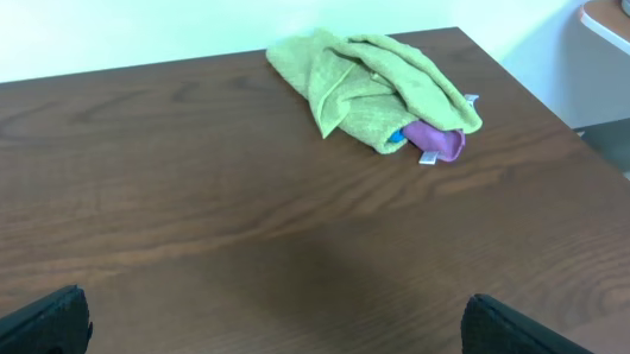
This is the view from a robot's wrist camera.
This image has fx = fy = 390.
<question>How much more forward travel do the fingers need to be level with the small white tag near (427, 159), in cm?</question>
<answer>~38.9 centimeters</answer>
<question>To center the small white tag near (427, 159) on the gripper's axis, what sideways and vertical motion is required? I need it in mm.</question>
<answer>Right by 195 millimeters, down by 109 millimeters</answer>
